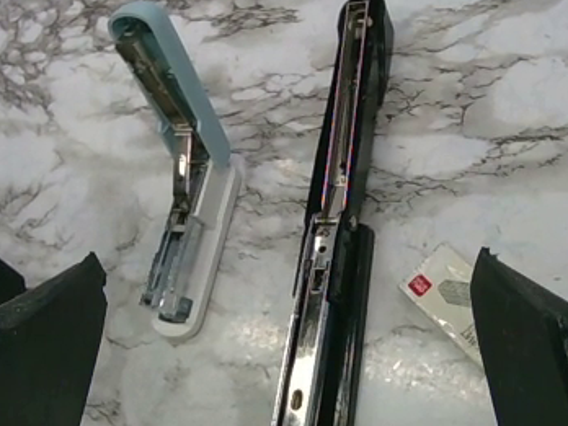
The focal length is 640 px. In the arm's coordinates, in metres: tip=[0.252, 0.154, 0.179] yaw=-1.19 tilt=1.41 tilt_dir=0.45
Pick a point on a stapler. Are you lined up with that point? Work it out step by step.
Stapler: at (208, 173)
Going straight down, the gripper lands at: (444, 414)
Error right in the image ~ -0.111 m
Error up in the image ~ 0.133 m
Image right, in the arm's axes = (cos(yaw), sin(yaw)) = (cos(-1.19), sin(-1.19)) = (0.372, -0.928)
Image up, in the arm's axes = (-sin(yaw), cos(yaw)) = (0.928, 0.372)
Move = error right * image right + error up * image up = -0.111 * (0.372, -0.928) + 0.133 * (0.928, 0.372) = (0.082, 0.152) m
New position = tip + move = (0.252, 0.154) + (0.082, 0.152) = (0.334, 0.306) m
Length of the move = sqrt(0.082**2 + 0.152**2) = 0.173 m
Lined up (within 0.02 m)? 0.173 >= 0.02, so no
